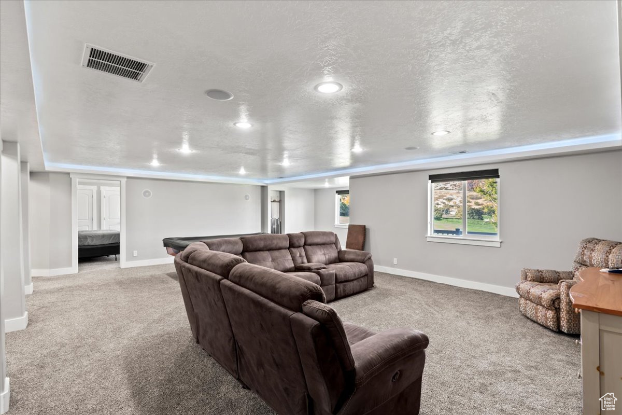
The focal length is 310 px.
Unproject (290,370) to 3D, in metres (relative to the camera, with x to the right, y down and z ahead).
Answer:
(-0.11, 0.86, 1.62)

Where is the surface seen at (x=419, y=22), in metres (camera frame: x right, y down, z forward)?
(0.56, -0.96, 1.59)

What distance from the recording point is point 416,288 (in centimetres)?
529

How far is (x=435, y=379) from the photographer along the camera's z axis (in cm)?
243

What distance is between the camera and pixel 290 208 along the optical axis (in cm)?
1082

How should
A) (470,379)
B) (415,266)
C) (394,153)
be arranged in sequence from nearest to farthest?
(470,379) < (394,153) < (415,266)

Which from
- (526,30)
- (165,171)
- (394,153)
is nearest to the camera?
(526,30)

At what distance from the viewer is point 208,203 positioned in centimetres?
876

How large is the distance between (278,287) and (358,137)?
288 centimetres

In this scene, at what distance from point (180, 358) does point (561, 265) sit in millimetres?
5082

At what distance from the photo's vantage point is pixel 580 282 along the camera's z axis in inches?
92.4

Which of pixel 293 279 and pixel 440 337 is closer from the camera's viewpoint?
pixel 293 279

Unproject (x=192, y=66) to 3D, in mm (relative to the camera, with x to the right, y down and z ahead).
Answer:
(-799, -950, 2078)

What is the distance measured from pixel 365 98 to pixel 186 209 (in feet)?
22.7

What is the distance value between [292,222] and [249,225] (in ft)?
5.77

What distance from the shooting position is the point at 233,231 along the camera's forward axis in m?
9.33

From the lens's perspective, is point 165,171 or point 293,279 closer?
point 293,279

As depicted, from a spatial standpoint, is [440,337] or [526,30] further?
[440,337]

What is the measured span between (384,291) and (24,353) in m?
4.50

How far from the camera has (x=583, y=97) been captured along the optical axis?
8.60ft

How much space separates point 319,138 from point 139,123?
2.13m

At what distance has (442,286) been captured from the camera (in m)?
5.48

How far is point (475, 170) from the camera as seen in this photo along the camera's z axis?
5312 mm
